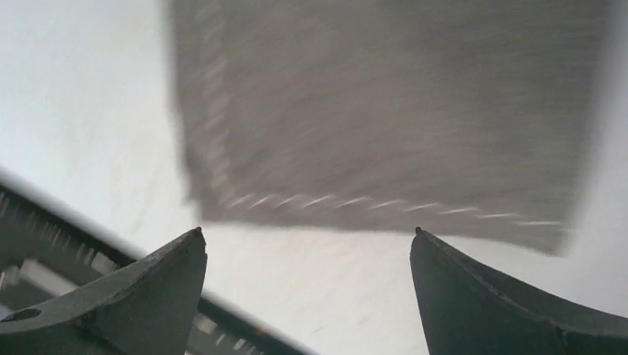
- deeper object, point <416, 265> vs point <223, 158>: Point <223, 158>.
- point <348, 119> distance from viewpoint: 25.1 centimeters.
- 3D distance between point <284, 269> and point <223, 158>: 9.7 centimeters.
